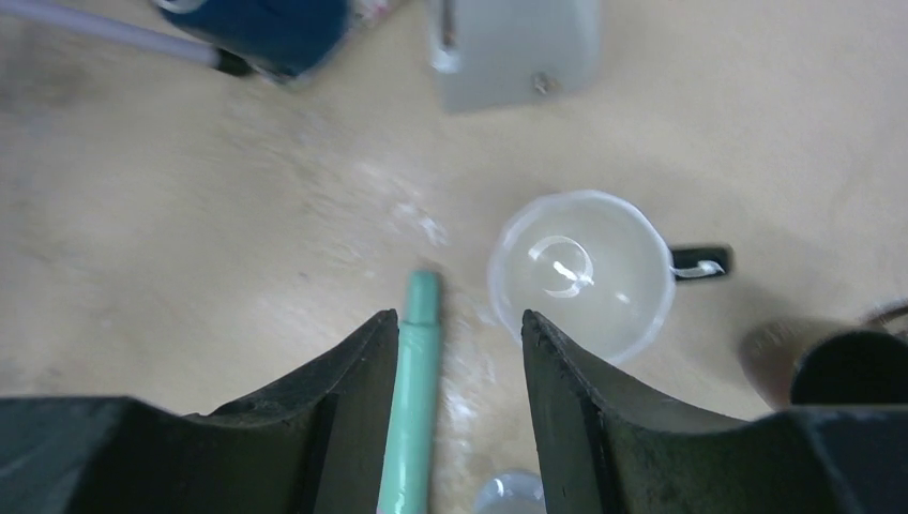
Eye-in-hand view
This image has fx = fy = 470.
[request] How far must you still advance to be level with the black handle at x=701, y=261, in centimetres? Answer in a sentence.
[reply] Projected onto the approach axis, the distance from the fingertips to the black handle at x=701, y=261 comes to 7.2 centimetres.
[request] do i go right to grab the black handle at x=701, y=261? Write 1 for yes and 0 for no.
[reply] 1
